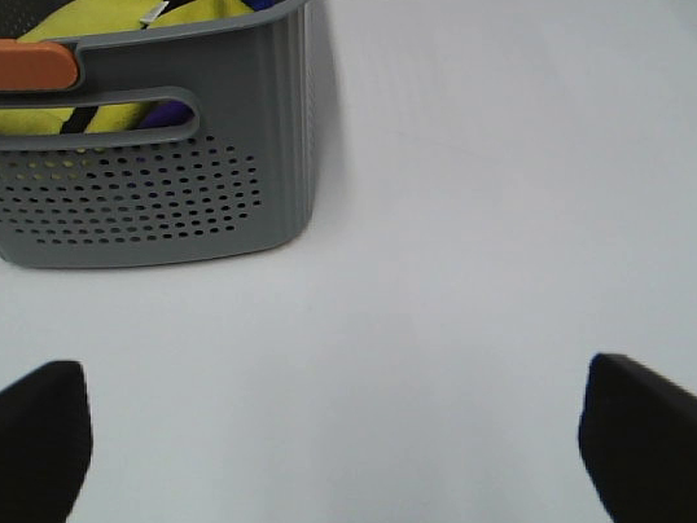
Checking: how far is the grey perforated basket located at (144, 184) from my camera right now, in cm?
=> 35.9 cm.
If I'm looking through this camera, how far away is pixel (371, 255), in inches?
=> 17.1 in.
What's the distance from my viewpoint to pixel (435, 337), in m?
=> 0.397 m.
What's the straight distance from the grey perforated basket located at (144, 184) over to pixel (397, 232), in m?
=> 0.175 m.
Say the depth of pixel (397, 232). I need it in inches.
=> 17.6 in.
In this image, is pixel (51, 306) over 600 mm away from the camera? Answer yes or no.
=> No.
